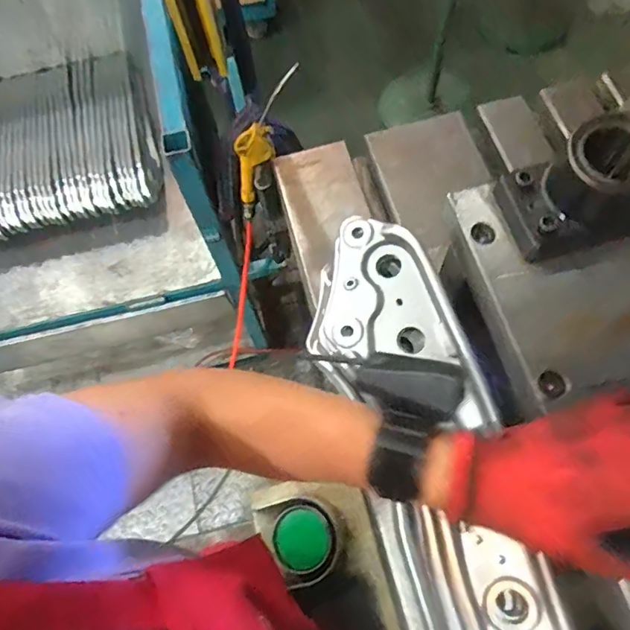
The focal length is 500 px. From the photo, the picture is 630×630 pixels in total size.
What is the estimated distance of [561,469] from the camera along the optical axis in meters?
0.282

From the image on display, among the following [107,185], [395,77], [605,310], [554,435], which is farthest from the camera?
[395,77]

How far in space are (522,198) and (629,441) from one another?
0.681ft

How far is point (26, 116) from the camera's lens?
1028 millimetres

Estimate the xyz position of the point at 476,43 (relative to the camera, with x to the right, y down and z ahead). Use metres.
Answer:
(0.634, -1.062, 1.966)

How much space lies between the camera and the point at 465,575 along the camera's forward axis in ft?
1.339

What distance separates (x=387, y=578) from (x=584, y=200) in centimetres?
43.0

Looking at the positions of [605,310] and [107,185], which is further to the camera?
[107,185]

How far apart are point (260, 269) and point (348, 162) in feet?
1.247

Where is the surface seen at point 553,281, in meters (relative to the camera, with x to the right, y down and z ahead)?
(0.189, -0.027, 0.398)

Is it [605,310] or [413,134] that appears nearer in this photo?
[605,310]

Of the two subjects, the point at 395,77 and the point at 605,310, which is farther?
the point at 395,77

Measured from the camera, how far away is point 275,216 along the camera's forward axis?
79.4 cm

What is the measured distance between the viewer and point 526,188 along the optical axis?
0.394 metres

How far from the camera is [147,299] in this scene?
1.000 metres

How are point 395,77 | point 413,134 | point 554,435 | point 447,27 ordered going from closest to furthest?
point 554,435, point 413,134, point 447,27, point 395,77

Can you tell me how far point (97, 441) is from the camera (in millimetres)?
267

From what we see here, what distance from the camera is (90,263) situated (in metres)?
1.056

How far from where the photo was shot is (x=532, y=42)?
1.983 metres

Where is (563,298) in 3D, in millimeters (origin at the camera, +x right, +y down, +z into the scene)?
(194, -13, 392)

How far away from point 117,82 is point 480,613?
122.5cm

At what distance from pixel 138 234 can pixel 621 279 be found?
0.896m

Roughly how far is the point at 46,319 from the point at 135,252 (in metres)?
0.217
